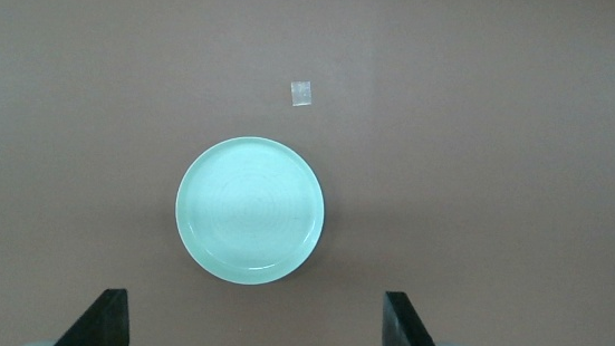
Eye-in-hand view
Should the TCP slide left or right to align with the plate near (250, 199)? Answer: Left, as far as I can tell.
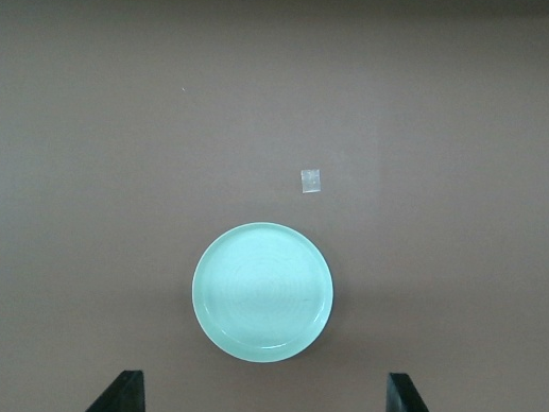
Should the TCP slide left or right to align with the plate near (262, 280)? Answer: Left, as far as I can tell.
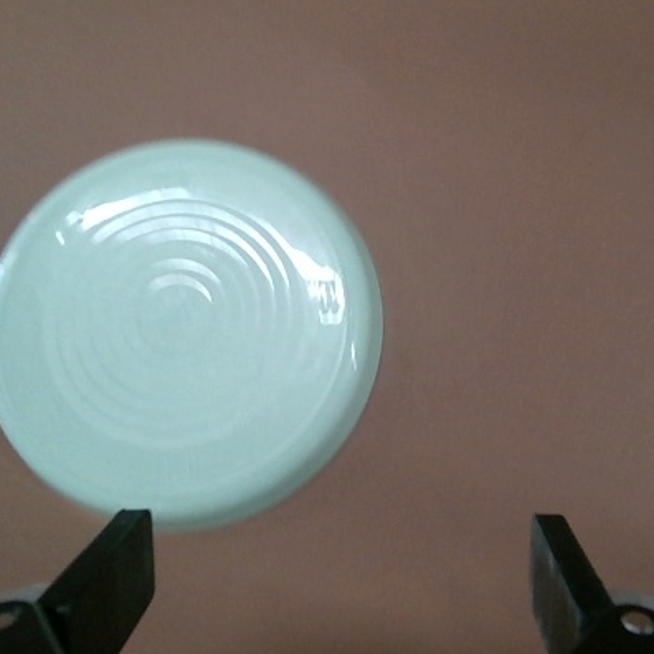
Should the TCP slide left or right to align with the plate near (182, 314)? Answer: Left, as far as I can tell.
